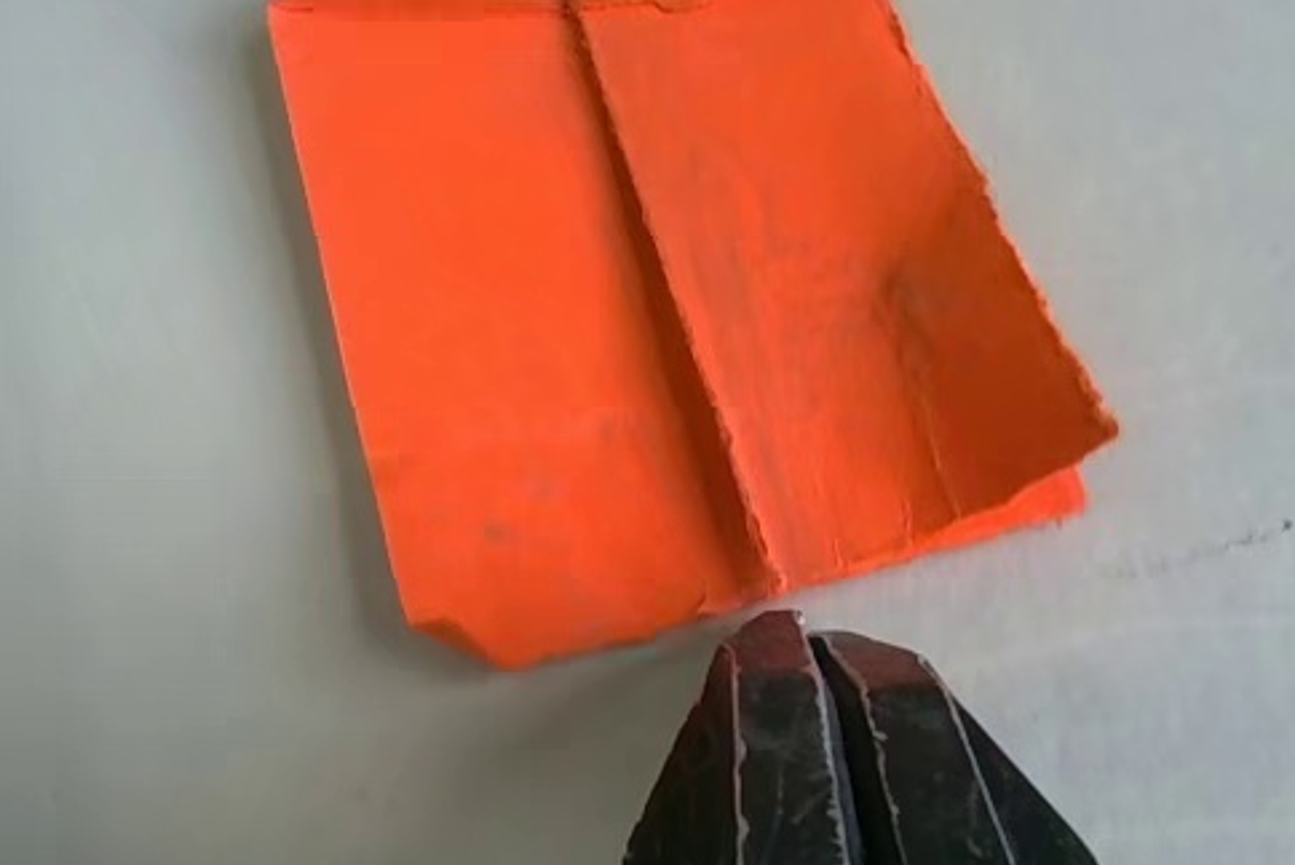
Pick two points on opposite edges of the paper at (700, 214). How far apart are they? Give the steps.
Real span ~ 7.2 cm
Opposite edges: (336, 320), (958, 140)
Span in pixels = sqrt((958 - 336)**2 + (320 - 140)**2) = 648 px
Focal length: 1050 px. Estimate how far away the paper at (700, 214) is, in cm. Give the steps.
Depth = focal length * real span / span in pixels = 1050 * 7.2 / 648 = 11.7 cm
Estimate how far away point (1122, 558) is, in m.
0.11
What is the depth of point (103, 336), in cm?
11.2
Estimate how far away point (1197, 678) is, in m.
0.11
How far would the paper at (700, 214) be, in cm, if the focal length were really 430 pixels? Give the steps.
Depth = focal length * real span / span in pixels = 430 * 7.2 / 648 = 4.8 cm
